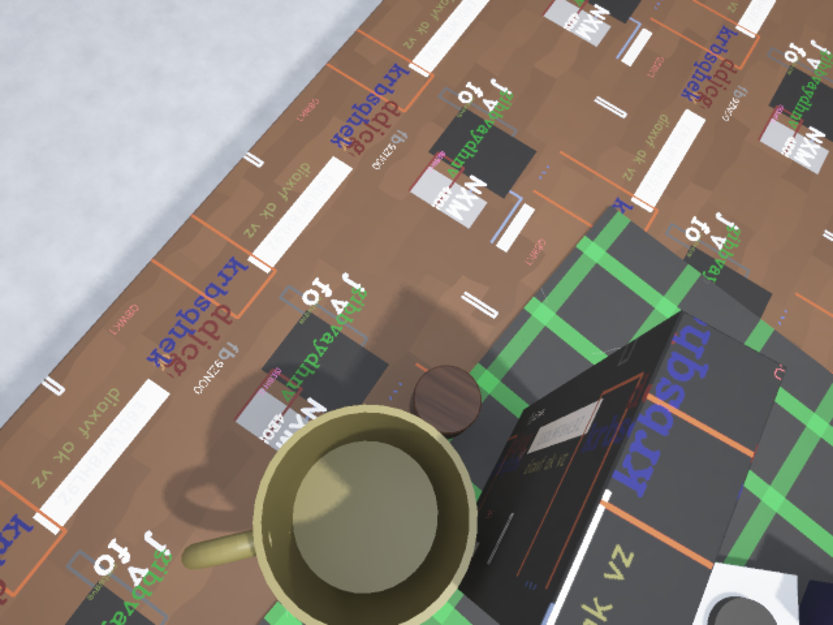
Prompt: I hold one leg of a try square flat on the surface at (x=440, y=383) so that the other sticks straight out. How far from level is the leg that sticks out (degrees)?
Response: 90

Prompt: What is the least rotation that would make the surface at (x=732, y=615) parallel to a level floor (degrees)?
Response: 0

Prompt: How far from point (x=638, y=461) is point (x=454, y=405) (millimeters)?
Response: 164

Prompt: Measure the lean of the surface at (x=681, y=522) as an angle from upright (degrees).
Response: 90

